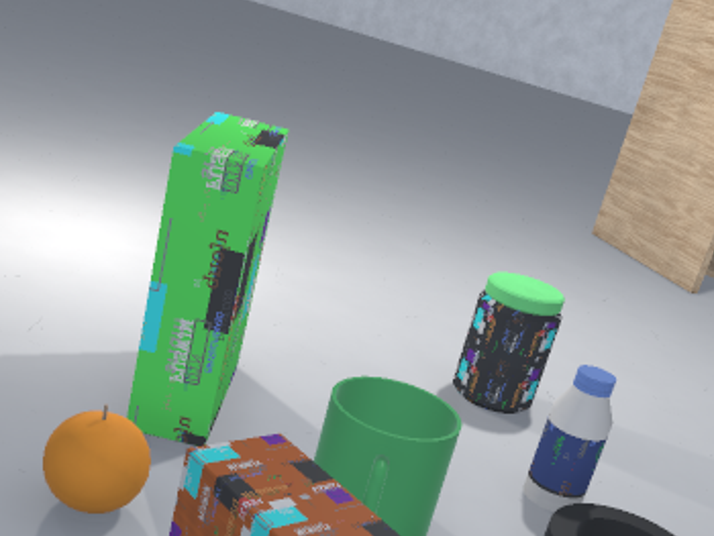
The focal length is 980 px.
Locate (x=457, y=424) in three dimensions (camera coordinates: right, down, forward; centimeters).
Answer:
(6.6, 10.3, 64.2)

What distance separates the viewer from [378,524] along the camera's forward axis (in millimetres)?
511

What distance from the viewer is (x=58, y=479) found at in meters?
0.591

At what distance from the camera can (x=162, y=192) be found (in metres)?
1.374

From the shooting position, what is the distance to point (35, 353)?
2.666 feet

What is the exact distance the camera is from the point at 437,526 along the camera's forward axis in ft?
2.321

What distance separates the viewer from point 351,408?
68.2 cm

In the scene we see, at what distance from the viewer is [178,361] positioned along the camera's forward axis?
0.712 metres

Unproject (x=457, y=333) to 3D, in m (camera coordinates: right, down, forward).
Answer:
(0.115, 0.074, 1.118)

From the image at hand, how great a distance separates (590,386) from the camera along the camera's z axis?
0.751m

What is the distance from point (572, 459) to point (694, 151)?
0.955 m

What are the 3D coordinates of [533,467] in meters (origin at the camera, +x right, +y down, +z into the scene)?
(0.141, 0.160, 0.783)

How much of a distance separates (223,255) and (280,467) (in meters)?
0.195

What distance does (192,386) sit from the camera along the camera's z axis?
2.352 ft
